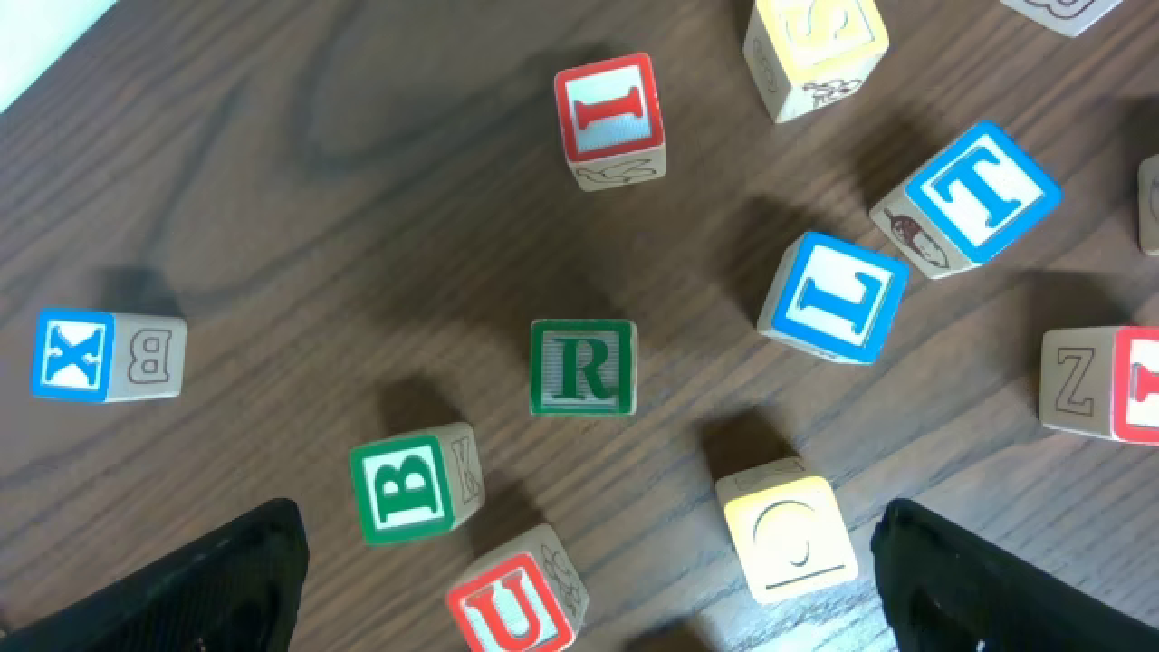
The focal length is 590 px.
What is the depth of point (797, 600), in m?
0.188
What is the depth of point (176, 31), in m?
0.228
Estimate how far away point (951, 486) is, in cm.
18.4
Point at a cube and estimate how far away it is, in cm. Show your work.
Position in the image: (605, 91)
Edges: (599, 63), (623, 183)
Span in the image = sqrt((623 - 599)^2 + (183 - 63)^2) = 122 px
Actual span ≈ 3.7 cm
Depth = focal length * actual span / span in the image = 590 * 3.7 / 122 = 17.9 cm
